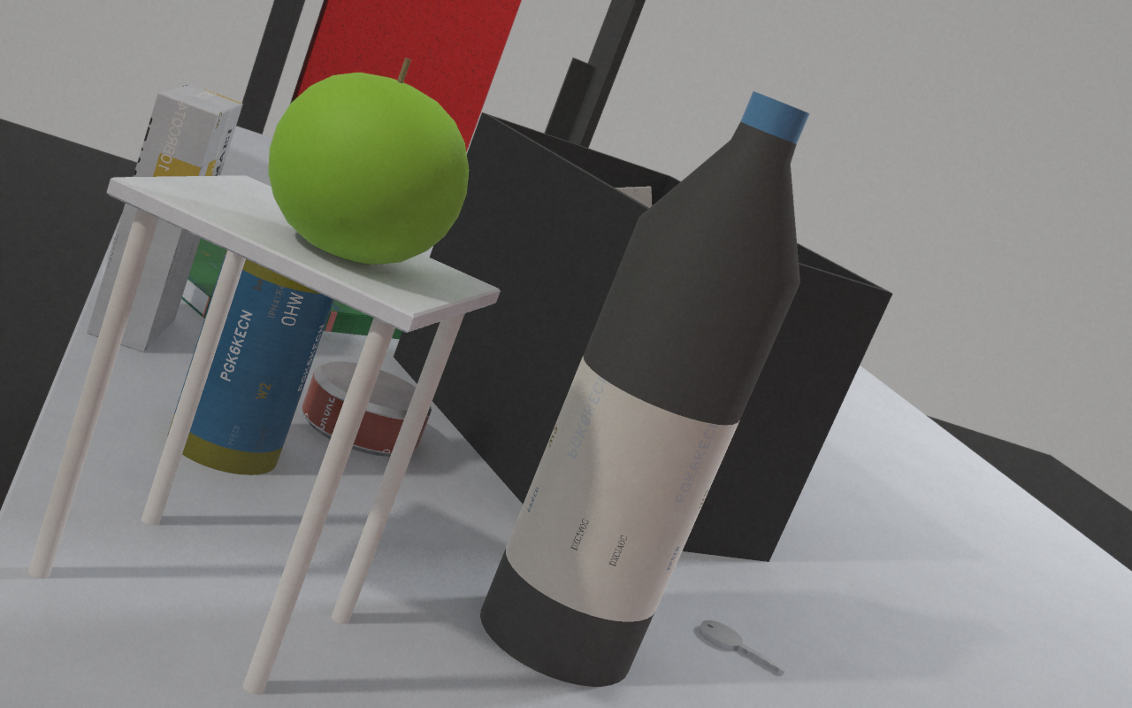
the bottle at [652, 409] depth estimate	0.609 metres
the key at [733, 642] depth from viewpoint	0.762 metres
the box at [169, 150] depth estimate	0.820 metres
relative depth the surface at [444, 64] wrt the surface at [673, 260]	2.459 metres
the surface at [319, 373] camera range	0.849 metres
